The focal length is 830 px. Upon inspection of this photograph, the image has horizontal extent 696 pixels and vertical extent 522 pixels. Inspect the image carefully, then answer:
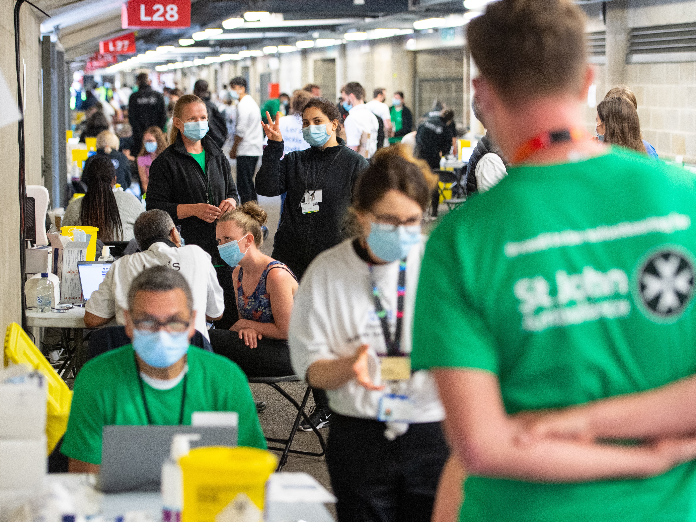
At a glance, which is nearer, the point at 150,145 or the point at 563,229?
the point at 563,229

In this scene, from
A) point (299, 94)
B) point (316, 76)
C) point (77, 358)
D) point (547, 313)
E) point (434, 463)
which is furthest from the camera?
point (316, 76)

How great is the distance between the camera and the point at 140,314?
6.96ft

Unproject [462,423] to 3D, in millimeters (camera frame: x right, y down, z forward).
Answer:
(140, 199, 1019)

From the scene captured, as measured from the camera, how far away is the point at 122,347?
86.8 inches

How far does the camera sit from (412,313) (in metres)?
1.59

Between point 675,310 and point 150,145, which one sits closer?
point 675,310

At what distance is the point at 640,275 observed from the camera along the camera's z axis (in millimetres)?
1036

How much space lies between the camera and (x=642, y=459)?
1050mm

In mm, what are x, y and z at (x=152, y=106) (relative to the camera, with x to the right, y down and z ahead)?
(-2980, -2354, 12592)

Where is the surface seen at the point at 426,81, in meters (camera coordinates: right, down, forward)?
(1.90, -4.33, 19.99)

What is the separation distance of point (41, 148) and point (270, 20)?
35.9 ft

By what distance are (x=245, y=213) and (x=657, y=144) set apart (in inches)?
290

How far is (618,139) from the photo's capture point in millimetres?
4071

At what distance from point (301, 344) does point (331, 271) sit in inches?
7.5

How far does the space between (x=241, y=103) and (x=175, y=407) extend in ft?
26.8

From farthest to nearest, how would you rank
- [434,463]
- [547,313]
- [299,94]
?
[299,94] → [434,463] → [547,313]

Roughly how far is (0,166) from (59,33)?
28.1ft

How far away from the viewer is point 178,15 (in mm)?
10983

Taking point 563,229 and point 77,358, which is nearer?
point 563,229

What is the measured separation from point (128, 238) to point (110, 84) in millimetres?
49752

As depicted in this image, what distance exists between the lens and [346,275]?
6.59 ft

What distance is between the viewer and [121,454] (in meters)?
1.91
